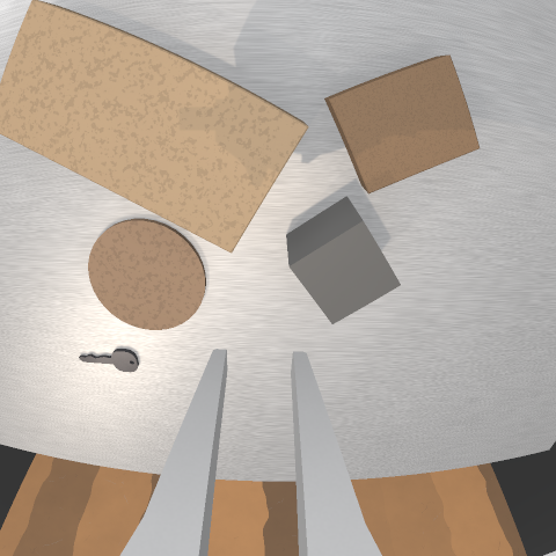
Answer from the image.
1. How far do the arm's fingertips sit from the box at 143,122?
Options: 28 cm | 7 cm | 14 cm | 55 cm
14 cm
2. Is the block at 339,261 positioned less than 17 cm from the arm's fingertips?
Options: Yes | No
Yes
3. What's the planar correction from the current tool axis to the box at 404,122?
Options: left: 8 cm, then down: 6 cm | right: 8 cm, then up: 6 cm | right: 8 cm, then down: 6 cm | left: 8 cm, then up: 6 cm
right: 8 cm, then up: 6 cm
4. Estimate depth: the box at 404,122.
Options: 11 cm | 6 cm | 18 cm
18 cm
5. tcp to the coaster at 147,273 along the approach axis, how far
Options: 57 cm | 117 cm | 28 cm | 13 cm
13 cm
6. What is the current distance between the fingertips and the key?
Options: 11 cm | 77 cm | 22 cm | 41 cm
22 cm
